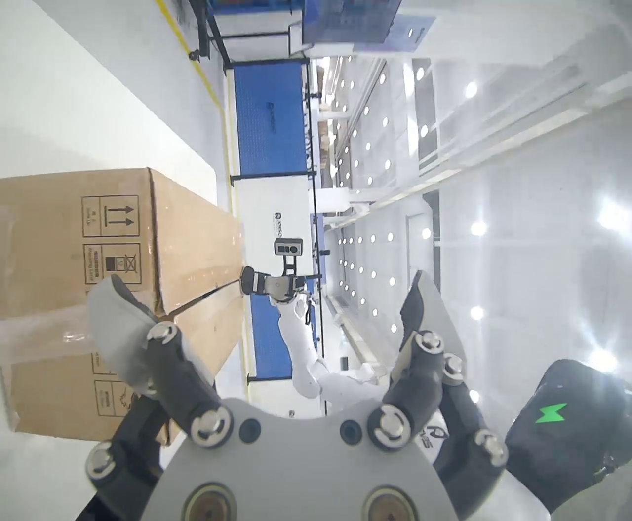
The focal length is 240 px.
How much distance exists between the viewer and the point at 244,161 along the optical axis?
304.9cm

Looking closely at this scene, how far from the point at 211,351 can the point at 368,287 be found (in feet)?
23.608

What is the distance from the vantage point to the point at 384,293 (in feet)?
21.521

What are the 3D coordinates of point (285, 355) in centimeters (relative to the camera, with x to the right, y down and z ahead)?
(-23.7, 126.8, 330.2)

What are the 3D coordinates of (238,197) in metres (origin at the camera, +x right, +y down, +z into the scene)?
(-0.841, -0.893, 3.106)

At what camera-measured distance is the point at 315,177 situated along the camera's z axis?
3091mm

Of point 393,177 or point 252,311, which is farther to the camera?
point 393,177

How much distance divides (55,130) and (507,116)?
16.591 ft

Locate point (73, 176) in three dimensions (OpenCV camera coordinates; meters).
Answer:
(-0.183, -0.071, 0.177)

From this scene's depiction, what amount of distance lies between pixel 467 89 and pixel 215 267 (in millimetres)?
5282

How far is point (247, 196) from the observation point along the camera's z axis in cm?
310.3

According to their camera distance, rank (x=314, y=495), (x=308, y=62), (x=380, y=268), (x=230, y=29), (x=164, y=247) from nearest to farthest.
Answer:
(x=314, y=495) → (x=164, y=247) → (x=230, y=29) → (x=308, y=62) → (x=380, y=268)

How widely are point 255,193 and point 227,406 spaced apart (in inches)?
127.65

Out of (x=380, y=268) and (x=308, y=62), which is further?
(x=380, y=268)

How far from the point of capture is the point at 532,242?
3520mm

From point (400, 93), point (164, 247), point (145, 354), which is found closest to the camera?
point (145, 354)

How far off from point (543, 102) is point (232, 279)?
4.948 m

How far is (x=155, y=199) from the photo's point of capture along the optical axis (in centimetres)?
18.2

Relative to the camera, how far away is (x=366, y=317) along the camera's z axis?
7.369 metres

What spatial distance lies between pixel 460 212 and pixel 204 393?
542.4 cm

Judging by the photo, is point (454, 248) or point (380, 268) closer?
point (454, 248)

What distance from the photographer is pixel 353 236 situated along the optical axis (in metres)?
7.261

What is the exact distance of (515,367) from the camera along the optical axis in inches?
142.41
